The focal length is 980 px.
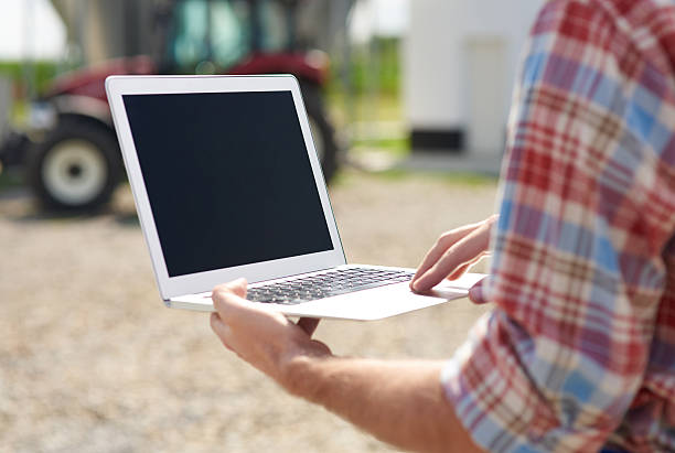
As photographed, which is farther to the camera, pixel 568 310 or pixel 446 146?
pixel 446 146

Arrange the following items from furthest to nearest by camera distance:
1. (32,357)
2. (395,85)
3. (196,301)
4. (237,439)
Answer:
(395,85) > (32,357) > (237,439) > (196,301)

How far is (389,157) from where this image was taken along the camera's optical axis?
15.7 meters

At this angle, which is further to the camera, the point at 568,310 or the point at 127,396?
the point at 127,396

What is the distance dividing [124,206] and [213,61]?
5.97 ft

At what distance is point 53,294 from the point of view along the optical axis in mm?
5965

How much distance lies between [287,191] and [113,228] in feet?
24.3

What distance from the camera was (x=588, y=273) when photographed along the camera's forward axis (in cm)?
77

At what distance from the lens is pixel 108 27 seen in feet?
58.6

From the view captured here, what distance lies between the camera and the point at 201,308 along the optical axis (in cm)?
118

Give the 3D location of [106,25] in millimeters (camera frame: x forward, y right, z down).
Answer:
(17797, -4201, -3649)

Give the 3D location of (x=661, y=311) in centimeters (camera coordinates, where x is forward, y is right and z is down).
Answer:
(84, 28, 7)

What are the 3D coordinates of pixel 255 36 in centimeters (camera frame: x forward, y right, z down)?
(1075, -90, -208)

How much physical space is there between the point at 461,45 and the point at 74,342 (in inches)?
468

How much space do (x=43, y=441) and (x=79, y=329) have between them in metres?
1.55

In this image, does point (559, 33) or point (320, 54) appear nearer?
point (559, 33)

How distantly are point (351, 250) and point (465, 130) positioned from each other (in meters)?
9.24

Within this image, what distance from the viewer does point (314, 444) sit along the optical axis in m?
3.52

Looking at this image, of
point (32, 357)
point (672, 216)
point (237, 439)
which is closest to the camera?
point (672, 216)

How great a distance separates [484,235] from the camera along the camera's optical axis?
3.94ft

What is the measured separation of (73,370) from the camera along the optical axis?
14.4ft

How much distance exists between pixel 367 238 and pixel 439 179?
4600 millimetres

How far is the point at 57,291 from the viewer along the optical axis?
6.05m
